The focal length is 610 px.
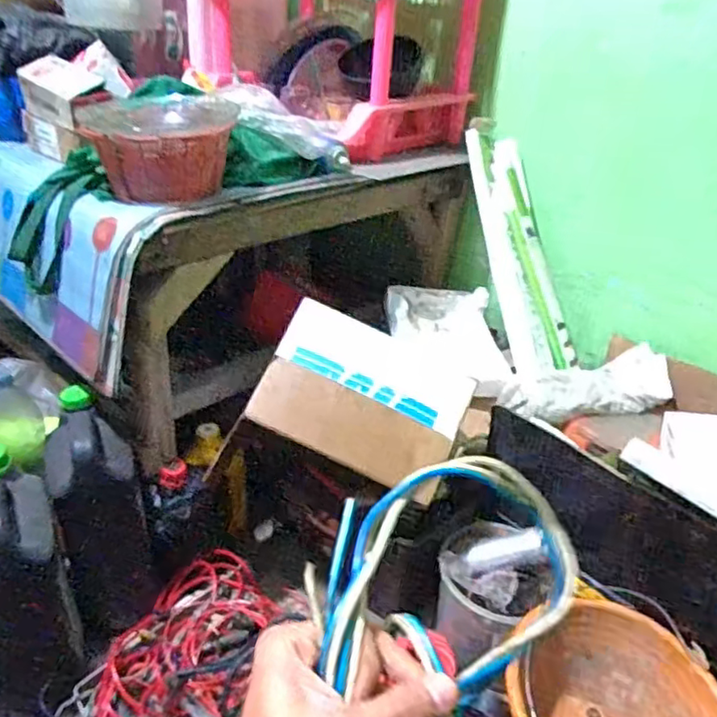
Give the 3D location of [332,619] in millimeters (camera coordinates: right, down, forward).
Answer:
(-13, 130, 308)

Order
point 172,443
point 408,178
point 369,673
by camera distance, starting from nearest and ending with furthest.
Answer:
point 369,673, point 172,443, point 408,178

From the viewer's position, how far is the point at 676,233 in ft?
3.188

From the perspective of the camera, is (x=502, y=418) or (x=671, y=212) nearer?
(x=502, y=418)

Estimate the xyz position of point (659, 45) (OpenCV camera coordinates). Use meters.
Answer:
(0.442, -0.461, 0.917)

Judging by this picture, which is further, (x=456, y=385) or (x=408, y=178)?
(x=408, y=178)

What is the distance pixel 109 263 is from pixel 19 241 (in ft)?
0.691

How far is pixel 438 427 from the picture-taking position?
82.1 cm

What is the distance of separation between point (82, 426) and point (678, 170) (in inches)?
37.21

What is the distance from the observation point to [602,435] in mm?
1002

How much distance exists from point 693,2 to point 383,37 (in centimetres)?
43.3

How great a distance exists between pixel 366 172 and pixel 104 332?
0.495 meters

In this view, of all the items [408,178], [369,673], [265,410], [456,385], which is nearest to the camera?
[369,673]

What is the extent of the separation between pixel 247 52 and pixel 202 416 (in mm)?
734

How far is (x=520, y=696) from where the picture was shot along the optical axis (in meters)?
0.696

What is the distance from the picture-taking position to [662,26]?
0.907m

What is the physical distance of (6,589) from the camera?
765 mm

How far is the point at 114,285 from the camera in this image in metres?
0.758

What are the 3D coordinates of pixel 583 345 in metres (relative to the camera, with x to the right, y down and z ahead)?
(0.424, -0.025, 1.178)

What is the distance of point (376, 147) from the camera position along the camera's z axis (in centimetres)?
102.9

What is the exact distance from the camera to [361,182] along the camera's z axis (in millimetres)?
1010

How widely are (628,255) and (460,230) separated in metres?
0.329

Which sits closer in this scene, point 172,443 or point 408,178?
point 172,443
